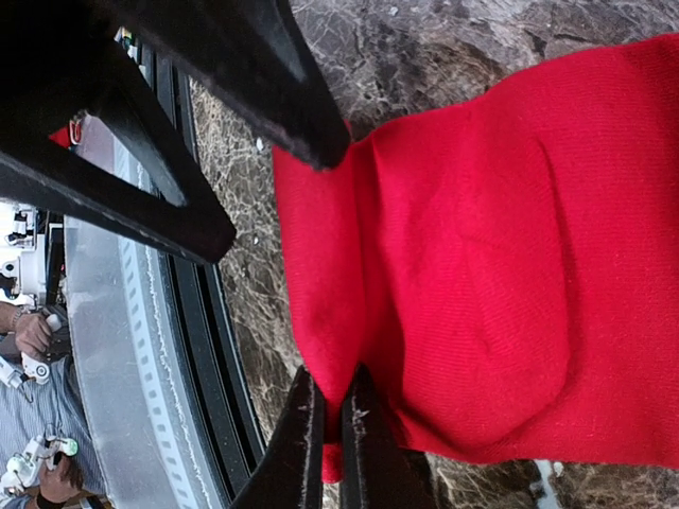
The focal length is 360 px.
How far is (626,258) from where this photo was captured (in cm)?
4.6

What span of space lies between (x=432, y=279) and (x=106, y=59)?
104 mm

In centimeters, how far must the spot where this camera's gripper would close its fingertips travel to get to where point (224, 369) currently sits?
7.6

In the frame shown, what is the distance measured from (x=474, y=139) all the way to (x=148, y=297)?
19.0cm

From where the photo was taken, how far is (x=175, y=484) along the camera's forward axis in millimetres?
186

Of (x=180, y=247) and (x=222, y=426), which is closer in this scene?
(x=180, y=247)

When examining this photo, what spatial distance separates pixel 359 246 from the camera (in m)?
0.080

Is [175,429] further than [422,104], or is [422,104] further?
[175,429]

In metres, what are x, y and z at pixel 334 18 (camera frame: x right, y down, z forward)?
(0.002, -0.074, 0.098)

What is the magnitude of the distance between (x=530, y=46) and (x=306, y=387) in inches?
3.35

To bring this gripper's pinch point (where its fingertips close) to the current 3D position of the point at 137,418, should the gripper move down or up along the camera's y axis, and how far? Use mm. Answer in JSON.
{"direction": "down", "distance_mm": 90}

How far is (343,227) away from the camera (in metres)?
0.078

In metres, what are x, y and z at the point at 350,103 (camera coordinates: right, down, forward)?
(0.006, -0.042, 0.095)

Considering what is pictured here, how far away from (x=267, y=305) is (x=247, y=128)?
0.214 feet

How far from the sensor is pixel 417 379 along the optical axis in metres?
0.072

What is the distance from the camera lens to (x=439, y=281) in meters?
0.071

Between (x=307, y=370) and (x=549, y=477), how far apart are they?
0.193ft

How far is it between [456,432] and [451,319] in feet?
0.077

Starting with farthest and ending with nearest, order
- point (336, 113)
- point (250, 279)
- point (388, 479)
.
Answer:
1. point (250, 279)
2. point (336, 113)
3. point (388, 479)

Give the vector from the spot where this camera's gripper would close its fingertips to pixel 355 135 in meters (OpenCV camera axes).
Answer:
(0.006, -0.062, 0.012)

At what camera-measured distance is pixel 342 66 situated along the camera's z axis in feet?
0.315

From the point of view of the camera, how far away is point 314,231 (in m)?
0.078

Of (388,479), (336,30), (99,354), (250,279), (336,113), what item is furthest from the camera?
(99,354)

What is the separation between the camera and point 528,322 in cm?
5.6

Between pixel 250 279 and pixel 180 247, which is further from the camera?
pixel 250 279

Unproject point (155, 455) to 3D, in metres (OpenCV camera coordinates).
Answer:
(-0.119, 0.138, 0.205)

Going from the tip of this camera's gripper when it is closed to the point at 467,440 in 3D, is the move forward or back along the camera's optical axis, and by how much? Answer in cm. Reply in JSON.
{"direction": "back", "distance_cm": 1.8}
